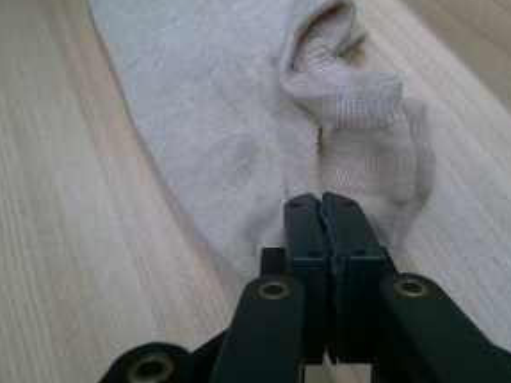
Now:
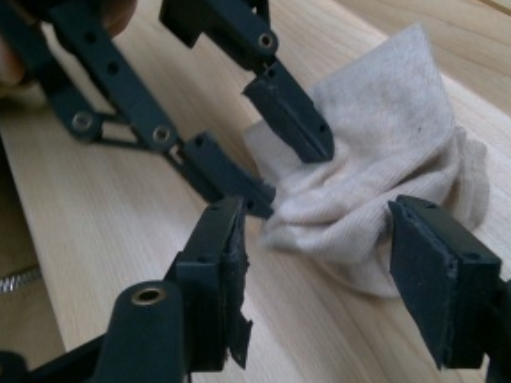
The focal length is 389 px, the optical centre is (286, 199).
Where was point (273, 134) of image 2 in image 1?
moved
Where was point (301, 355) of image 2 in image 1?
hidden
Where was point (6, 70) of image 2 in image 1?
moved
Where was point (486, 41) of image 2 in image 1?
[499, 10]
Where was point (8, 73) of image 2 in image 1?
moved
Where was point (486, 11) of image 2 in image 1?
out of view
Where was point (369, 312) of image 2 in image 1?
hidden
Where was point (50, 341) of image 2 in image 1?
out of view
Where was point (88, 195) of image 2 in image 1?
out of view
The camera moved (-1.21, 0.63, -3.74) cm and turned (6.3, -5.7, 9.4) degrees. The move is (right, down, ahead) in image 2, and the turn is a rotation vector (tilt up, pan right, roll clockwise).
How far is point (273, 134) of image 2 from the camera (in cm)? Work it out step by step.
In image 1: it moved, so can't triangulate
Depth by eye ≈ 15.9 cm
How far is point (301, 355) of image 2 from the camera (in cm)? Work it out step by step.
In image 1: hidden, so can't triangulate
Depth by eye ≈ 14.2 cm
